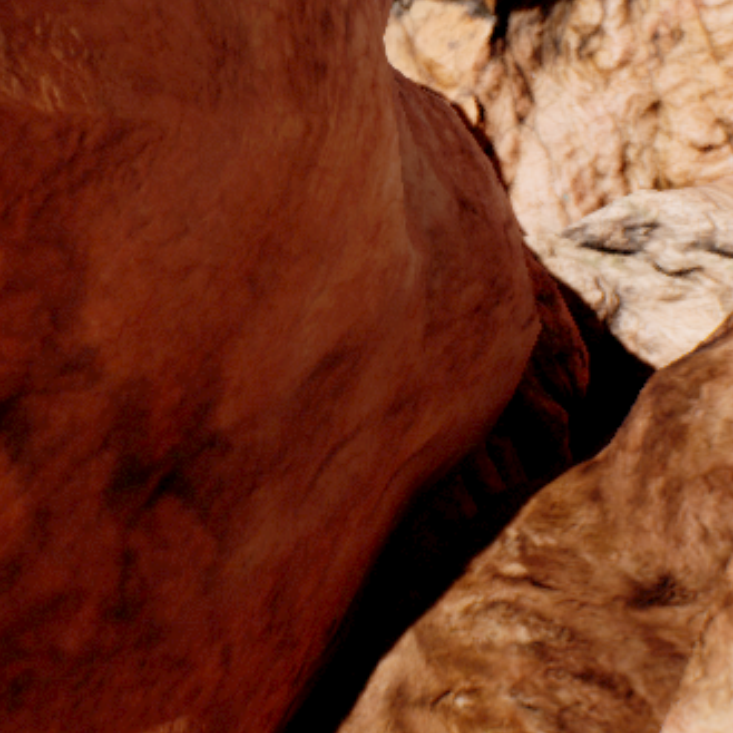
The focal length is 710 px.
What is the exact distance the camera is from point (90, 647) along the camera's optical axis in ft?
12.6

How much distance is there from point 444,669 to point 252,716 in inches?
64.3

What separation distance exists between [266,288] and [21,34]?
199cm

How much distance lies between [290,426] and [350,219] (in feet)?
4.91

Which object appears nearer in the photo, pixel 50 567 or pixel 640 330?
pixel 50 567

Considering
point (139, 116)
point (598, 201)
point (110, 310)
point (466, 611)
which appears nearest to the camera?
point (139, 116)

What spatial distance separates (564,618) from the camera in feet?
21.4

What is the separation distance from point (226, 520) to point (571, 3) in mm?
22801

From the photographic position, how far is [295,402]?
15.7 ft

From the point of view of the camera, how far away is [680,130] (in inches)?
884

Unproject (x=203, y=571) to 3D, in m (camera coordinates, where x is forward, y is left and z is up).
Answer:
(4.41, 0.97, -1.15)

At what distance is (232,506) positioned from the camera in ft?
14.7

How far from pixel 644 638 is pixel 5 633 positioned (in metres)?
4.76

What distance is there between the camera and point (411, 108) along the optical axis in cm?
706

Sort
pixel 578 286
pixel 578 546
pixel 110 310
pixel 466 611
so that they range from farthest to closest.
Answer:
1. pixel 578 286
2. pixel 578 546
3. pixel 466 611
4. pixel 110 310

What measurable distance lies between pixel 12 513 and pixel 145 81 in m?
1.87

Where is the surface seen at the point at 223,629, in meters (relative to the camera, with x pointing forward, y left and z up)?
(4.72, 0.90, -1.56)

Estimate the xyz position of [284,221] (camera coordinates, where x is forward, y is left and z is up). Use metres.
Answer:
(3.51, 0.42, 0.74)

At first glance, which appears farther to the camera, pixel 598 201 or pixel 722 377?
pixel 598 201

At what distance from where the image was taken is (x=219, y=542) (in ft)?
14.6

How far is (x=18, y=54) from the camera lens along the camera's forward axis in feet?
6.02

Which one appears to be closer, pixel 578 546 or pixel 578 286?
pixel 578 546

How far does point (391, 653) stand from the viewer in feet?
22.6
